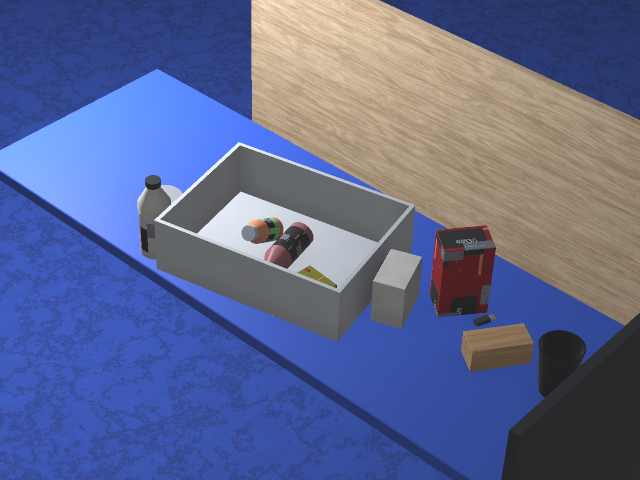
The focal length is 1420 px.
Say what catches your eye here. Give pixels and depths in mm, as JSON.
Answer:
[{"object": "box", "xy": [462, 271], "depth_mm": 2594}]

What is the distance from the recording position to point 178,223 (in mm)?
2743

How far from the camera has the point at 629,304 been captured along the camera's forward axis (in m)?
3.078

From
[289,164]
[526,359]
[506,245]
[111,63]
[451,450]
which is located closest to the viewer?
[451,450]

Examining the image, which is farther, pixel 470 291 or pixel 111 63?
pixel 111 63

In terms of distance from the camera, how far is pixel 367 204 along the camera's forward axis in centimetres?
277.8

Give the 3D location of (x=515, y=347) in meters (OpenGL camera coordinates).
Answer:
(0.349, -0.192, -2.530)

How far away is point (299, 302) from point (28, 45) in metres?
2.330

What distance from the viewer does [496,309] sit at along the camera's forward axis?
8.789ft

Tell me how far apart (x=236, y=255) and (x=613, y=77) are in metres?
2.293

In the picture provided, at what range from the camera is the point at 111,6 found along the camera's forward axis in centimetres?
481.1

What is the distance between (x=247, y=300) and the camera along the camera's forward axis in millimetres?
2660

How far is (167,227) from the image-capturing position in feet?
8.730

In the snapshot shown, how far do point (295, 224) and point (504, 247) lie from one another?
68.1 centimetres

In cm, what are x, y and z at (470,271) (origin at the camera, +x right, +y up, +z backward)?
(27.6, -5.8, -259.7)

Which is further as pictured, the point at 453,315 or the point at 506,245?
the point at 506,245

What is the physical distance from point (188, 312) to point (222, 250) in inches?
40.41

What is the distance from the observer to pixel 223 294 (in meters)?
2.686
